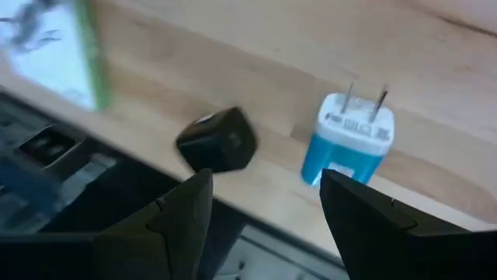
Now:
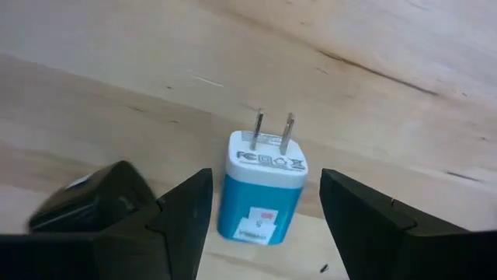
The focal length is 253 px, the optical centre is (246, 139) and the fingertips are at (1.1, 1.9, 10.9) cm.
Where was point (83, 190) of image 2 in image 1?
[207, 125]
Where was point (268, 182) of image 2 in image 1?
[350, 145]
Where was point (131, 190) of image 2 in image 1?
[240, 130]
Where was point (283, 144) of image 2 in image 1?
[374, 111]
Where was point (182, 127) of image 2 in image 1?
[286, 84]
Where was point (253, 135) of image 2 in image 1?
[345, 101]
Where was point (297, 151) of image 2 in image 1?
[387, 120]
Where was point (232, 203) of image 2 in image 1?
[315, 156]
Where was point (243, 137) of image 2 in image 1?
[337, 100]
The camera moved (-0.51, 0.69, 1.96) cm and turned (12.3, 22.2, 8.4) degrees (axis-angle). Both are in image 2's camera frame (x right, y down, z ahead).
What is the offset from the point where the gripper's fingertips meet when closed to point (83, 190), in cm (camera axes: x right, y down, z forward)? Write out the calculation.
In image 1: (207, 125)
Lens distortion: small, but the shift is too small to rely on once the turn is undone
Estimated depth: about 10.7 cm
Right of the camera = (x - centre x) * depth / focal length = (83 - 246) * 10.7 / 253 = -6.9 cm
Down from the camera = (y - centre y) * depth / focal length = (190 - 139) * 10.7 / 253 = 2.2 cm
From the fingertips = (right, down, depth) - fingertips = (-6.9, 2.2, 10.7) - (1.1, 1.9, 10.9) = (-8.0, 0.3, -0.2) cm
Would closing now pinch that exact spot? no
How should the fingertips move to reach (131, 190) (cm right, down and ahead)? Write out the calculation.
In image 1: (240, 130)
Lens distortion: small
With the camera's turn undone = (240, 130) rotated by (-12.3, -22.2, -8.4) degrees = (138, 196)
Parallax in x = 138 - 131 = 7 px, too small to triangulate
Estimated depth: about 11.9 cm
Right of the camera = (x - centre x) * depth / focal length = (131 - 246) * 11.9 / 253 = -5.4 cm
Down from the camera = (y - centre y) * depth / focal length = (190 - 139) * 11.9 / 253 = 2.4 cm
From the fingertips = (right, down, depth) - fingertips = (-5.4, 2.4, 11.9) - (1.1, 1.9, 10.9) = (-6.5, 0.5, 1.0) cm
Would closing now pinch that exact spot? no
